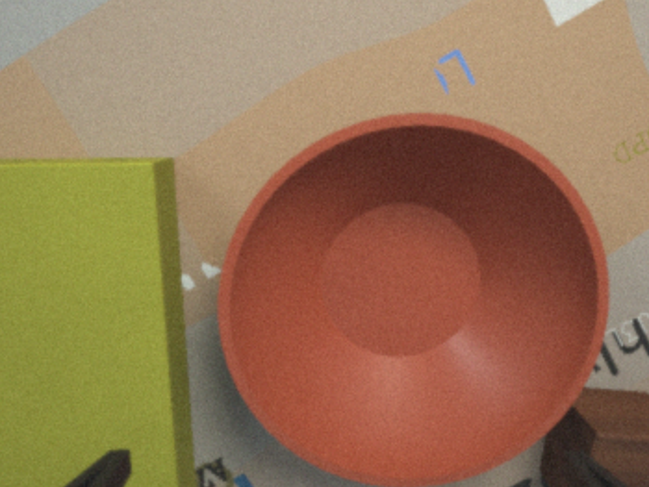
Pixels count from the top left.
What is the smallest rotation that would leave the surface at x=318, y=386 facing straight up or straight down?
49°

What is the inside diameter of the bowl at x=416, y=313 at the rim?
106 millimeters

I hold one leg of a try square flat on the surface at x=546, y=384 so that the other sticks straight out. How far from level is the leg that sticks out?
31°

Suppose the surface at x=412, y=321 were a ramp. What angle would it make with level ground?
0°

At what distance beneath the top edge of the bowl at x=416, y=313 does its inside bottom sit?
32 millimeters

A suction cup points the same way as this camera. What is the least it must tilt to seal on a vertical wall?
78°

